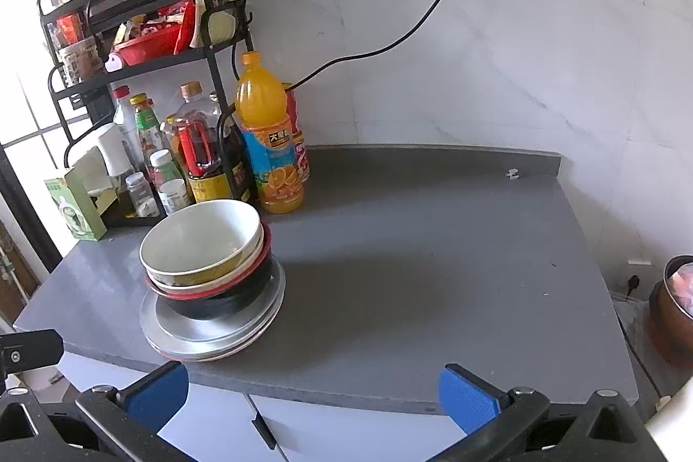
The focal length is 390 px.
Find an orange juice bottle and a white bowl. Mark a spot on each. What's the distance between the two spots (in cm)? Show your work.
Orange juice bottle: pixel (262, 98), depth ≈ 56.7 cm
White bowl: pixel (200, 243), depth ≈ 52.3 cm
Gap across the image ≈ 24.3 cm
Depth gap = 56.7 − 52.3 = 4.4 cm
Total distance = √(gap across the image² + depth gap²) = √(24.3² + 4.4²) = 24.7 cm
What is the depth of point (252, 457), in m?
0.665
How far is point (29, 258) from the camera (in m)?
1.381
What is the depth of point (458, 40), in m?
0.574
